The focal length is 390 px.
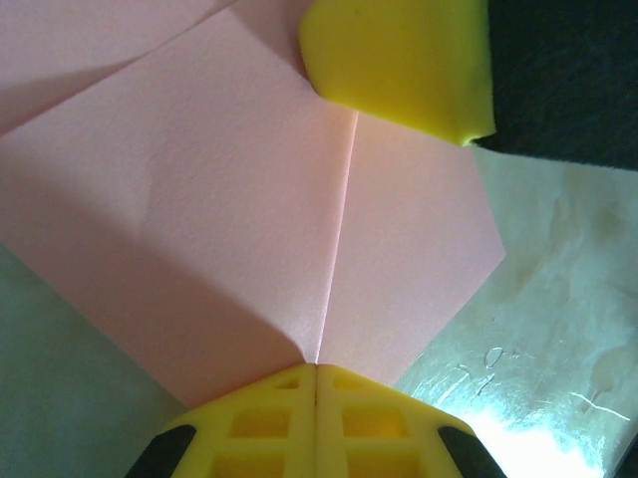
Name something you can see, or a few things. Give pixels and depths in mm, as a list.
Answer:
- paper (230, 199): 77 mm

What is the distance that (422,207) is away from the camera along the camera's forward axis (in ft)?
0.346

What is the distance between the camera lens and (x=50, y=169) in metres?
0.061

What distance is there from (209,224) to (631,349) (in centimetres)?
23.3

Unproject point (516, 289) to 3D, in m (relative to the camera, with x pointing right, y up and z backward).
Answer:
(0.072, -0.016, -0.137)

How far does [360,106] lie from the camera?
0.232ft

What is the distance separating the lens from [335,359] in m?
0.098

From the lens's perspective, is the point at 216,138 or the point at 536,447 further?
the point at 536,447

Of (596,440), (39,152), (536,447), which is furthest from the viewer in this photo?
(596,440)

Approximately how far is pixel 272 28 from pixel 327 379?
0.072 metres

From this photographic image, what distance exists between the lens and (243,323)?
8.3 centimetres

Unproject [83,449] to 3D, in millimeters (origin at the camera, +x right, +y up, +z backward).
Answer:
(-42, -38, -71)

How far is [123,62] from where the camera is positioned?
6.4cm

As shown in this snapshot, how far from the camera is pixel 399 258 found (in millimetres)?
104

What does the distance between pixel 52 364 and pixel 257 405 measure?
3.6 cm

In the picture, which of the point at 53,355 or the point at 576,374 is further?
the point at 576,374

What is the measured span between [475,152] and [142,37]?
0.295 feet

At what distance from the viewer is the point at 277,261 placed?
0.280 feet
